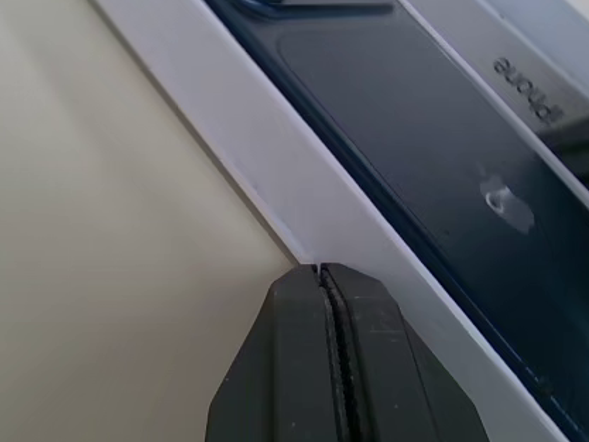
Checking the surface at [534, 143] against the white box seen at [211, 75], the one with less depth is the white box seen at [211, 75].
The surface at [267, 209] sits 105 millimetres from the camera.
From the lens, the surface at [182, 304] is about 98 millimetres away.
